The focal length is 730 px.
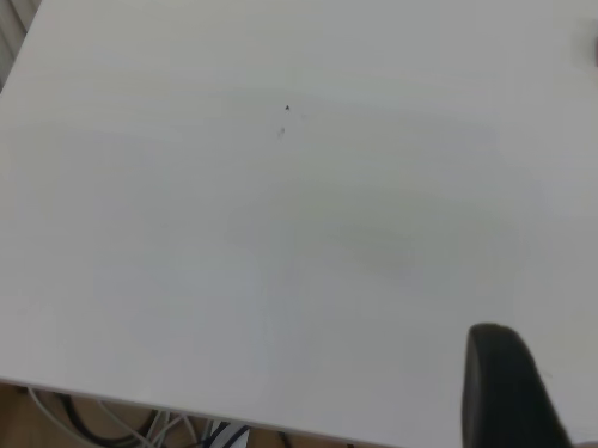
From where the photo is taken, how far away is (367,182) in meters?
0.534

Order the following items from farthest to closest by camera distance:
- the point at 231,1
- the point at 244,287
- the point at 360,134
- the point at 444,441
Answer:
the point at 231,1 > the point at 360,134 > the point at 244,287 > the point at 444,441

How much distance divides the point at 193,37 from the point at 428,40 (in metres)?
0.191

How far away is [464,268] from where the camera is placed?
0.502 meters

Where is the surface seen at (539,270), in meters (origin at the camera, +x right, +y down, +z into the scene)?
(0.166, 0.032, 0.499)

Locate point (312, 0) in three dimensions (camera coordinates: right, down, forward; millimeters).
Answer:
(12, -187, 610)

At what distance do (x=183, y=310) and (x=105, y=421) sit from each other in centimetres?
109.1

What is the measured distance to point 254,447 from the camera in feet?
4.749

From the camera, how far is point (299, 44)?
0.591 m

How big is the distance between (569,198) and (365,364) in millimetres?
193

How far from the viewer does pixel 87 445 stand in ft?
4.834

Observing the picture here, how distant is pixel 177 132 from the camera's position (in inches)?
21.98

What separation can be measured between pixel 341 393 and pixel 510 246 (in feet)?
0.515

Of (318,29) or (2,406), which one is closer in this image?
(318,29)

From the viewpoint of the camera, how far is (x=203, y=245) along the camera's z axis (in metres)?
0.517

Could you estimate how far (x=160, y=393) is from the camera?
0.473m

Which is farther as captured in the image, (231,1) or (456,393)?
(231,1)

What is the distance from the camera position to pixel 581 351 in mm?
474

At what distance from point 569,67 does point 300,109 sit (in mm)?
216

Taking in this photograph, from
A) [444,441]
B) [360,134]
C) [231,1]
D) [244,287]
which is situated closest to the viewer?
[444,441]

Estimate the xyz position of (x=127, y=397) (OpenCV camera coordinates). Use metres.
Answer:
(-0.108, 0.110, 0.474)

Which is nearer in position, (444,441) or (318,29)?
(444,441)

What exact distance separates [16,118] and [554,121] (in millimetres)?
408
